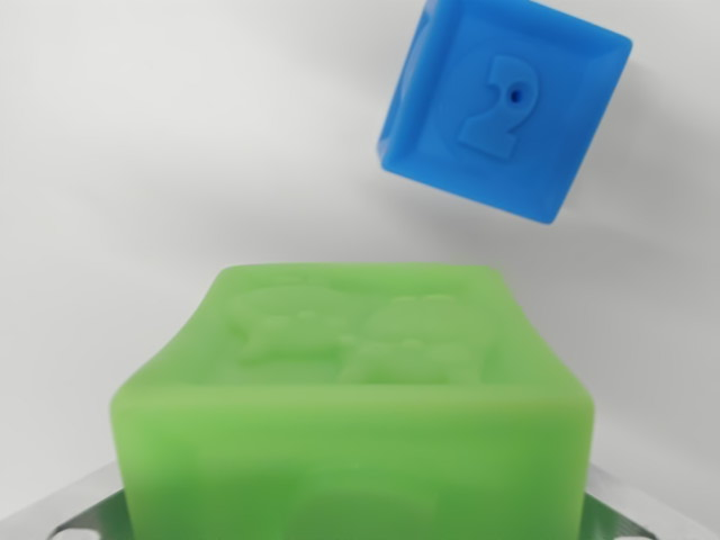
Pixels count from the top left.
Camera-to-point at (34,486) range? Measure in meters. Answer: 0.251 m
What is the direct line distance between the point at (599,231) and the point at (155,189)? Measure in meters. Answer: 0.169 m
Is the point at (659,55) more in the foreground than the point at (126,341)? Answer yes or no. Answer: yes
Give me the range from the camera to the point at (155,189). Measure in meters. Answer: 0.215 m
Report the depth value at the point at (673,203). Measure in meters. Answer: 0.216 m
